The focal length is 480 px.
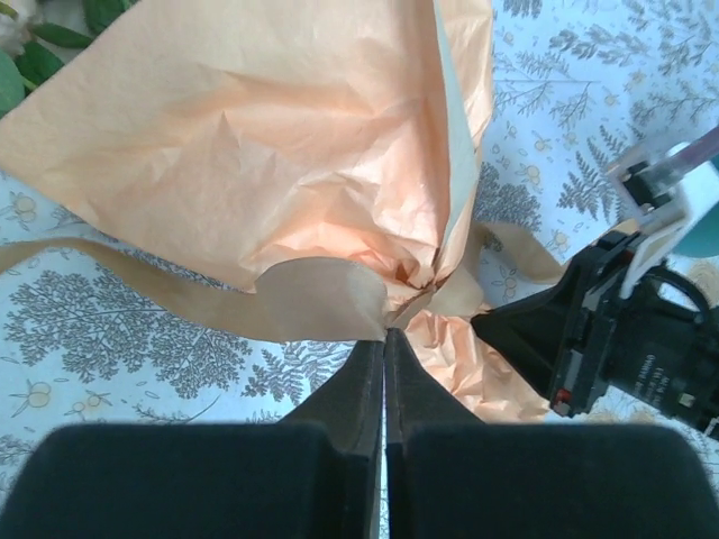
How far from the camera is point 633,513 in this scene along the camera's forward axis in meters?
0.03

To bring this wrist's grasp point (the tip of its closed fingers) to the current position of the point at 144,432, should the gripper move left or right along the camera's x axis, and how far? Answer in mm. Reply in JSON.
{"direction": "left", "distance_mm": 24}

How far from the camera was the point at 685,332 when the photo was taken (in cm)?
22.5

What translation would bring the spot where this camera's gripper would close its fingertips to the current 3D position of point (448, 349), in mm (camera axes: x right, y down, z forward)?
(55, 37, 190)

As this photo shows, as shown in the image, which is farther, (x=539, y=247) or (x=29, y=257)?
(x=539, y=247)

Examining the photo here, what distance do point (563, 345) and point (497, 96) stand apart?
226 millimetres

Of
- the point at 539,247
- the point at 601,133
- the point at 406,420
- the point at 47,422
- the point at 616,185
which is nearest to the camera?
the point at 406,420

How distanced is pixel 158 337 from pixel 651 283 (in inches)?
11.67

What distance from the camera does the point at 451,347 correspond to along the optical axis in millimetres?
339

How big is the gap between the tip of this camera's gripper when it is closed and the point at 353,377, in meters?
0.05

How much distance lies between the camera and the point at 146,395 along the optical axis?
0.32 metres

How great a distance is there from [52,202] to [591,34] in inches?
17.66

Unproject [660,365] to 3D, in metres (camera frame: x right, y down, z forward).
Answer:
(0.150, 0.048, 0.229)

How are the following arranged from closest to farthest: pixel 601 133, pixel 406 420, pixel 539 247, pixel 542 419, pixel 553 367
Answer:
pixel 406 420
pixel 553 367
pixel 542 419
pixel 539 247
pixel 601 133

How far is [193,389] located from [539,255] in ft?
0.89

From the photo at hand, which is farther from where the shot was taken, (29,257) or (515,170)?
(515,170)

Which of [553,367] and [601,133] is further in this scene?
[601,133]

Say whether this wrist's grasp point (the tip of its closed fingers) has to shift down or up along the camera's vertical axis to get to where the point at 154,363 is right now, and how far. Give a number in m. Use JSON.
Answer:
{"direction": "down", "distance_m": 0.040}

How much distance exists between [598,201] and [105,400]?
0.40m

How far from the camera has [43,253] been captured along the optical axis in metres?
0.31

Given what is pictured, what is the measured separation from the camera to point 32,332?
307 millimetres

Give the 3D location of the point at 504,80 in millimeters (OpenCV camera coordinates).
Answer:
(122, -158, 395)

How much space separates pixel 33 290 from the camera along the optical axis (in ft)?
1.02

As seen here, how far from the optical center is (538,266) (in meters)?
0.38

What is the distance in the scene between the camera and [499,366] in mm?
348

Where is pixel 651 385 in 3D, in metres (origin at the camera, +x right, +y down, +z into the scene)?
(0.149, 0.059, 0.234)

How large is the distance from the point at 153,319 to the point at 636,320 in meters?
0.29
